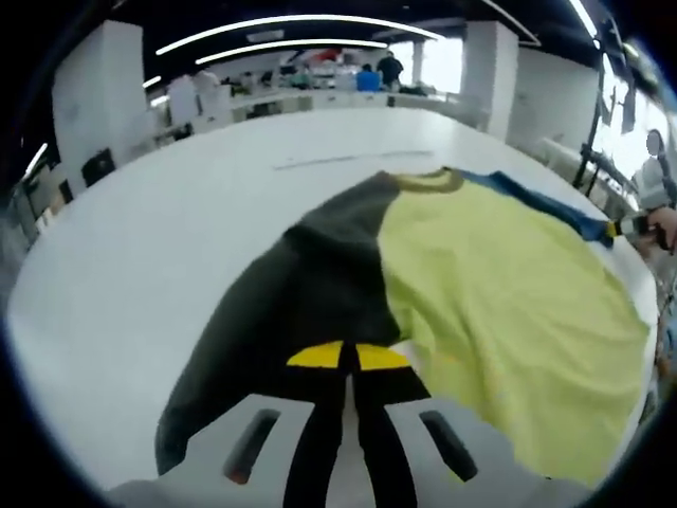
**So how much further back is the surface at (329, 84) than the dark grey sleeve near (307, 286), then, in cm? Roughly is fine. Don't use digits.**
three hundred ninety centimetres

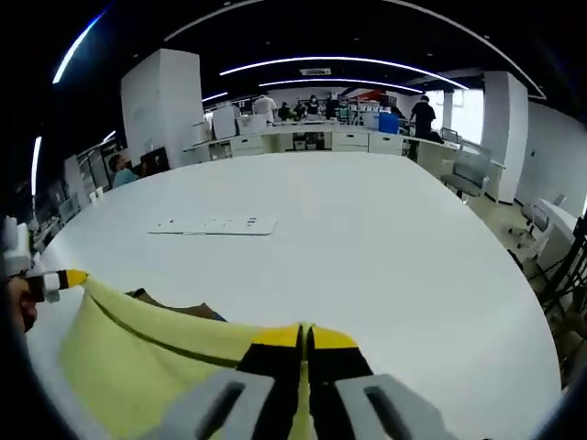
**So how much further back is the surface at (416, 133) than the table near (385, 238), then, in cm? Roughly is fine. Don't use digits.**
one hundred fifty centimetres

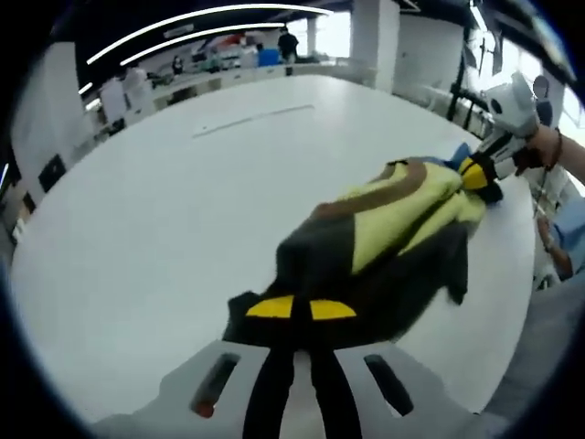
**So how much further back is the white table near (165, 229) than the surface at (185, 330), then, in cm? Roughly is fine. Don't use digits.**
six centimetres

